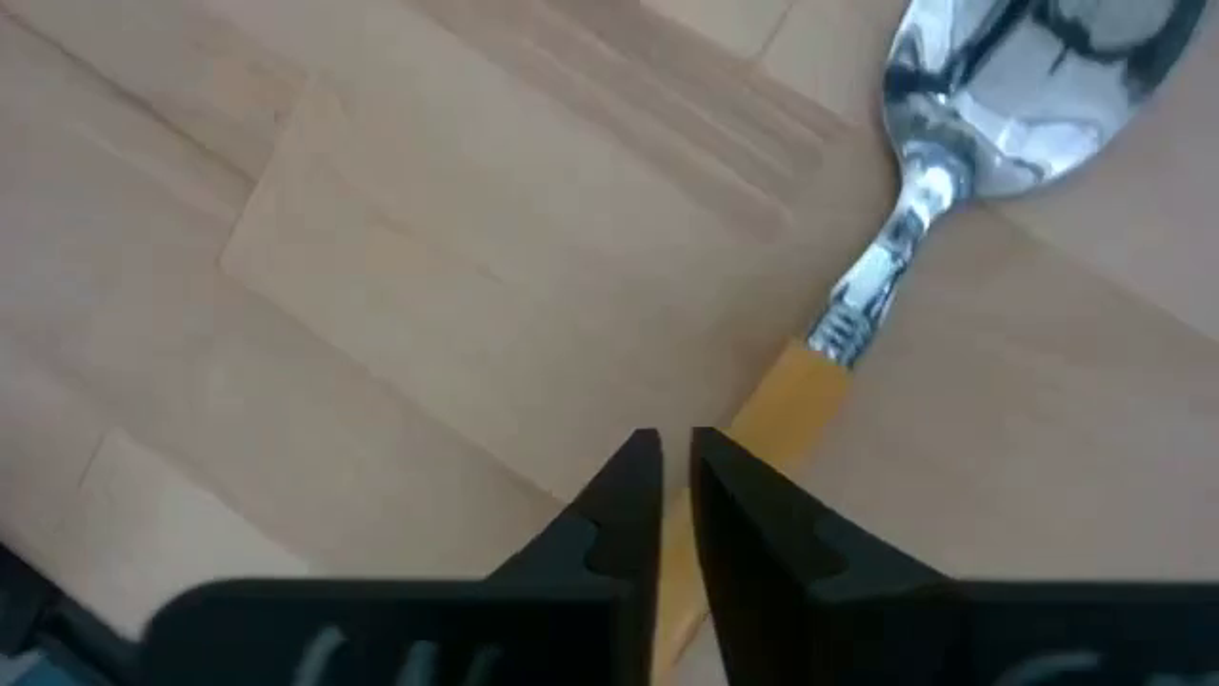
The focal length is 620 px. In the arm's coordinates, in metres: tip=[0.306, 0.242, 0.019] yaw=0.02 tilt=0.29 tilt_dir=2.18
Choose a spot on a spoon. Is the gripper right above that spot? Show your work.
Spoon: pixel (1021, 77)
Where the gripper would land: (679, 418)
Error right in the image ≈ 0.063 m
Error up in the image ≈ 0.068 m
Image right, in the arm's axes = (cos(yaw), sin(yaw)) = (cos(0.02), sin(0.02)) = (1.000, 0.020)
Image up, in the arm's axes = (-sin(yaw), cos(yaw)) = (-0.020, 1.000)
Move = error right × image right + error up × image up = 0.063 × (1.000, 0.020) + 0.068 × (-0.020, 1.000) = (0.062, 0.069) m
Goal = tip + move = (0.306, 0.242) + (0.062, 0.069) = (0.368, 0.311) m
Distance to move = √(0.062² + 0.069²) = 0.093 m
Lined up (within 0.02 m)? 0.093 ≥ 0.02, so no
